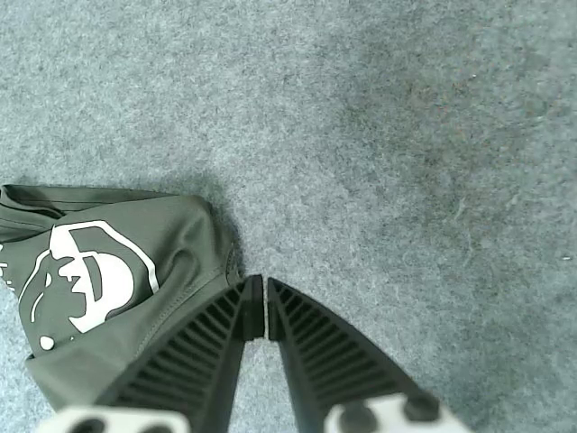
What is the depth value of point column 283, row 115 in cm? Answer in JSON.
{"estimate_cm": 28.3}
Camera-to-point column 550, row 46 range in cm? Answer in JSON.
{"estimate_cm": 25.4}
Quick one: depth of point column 186, row 51 in cm? Answer in JSON.
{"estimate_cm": 29.5}
Depth to point column 538, row 89, please. Use cm. Answer in JSON.
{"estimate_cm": 25.5}
What distance separates point column 503, row 356 from the camera in cm? Answer in JSON.
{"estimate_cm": 25.9}
Please tell me the depth of point column 479, row 101 as seen from the camera. Use cm. Answer in JSON.
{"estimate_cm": 26.1}
Please tell me the depth of point column 32, row 246 as seen from the camera. Use cm. Answer in JSON.
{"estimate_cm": 30.0}
